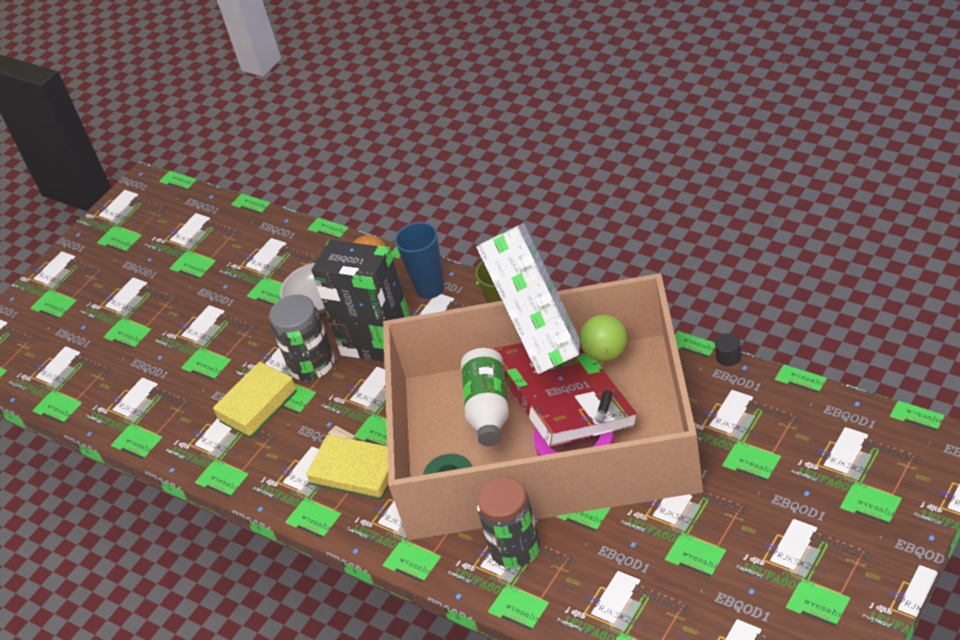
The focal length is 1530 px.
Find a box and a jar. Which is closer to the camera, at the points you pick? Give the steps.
Box: pixel (359, 295), depth ~ 220.3 cm
Jar: pixel (508, 522), depth ~ 193.1 cm
Compare the depths: 193.1 < 220.3
Answer: jar
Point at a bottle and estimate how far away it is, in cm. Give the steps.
Position in the image: (484, 394)
Edges: (464, 399), (506, 395)
Size in pixels = sqrt((506 - 464)**2 + (399 - 395)**2) = 42 px
True size ~ 5.6 cm
Distance = focal length * true size / size in pixels = 1530 * 5.6 / 42 = 204.0 cm
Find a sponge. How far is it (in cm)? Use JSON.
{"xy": [350, 467], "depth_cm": 213.7}
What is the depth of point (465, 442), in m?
2.162
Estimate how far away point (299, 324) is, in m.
2.216
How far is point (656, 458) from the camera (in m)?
1.977
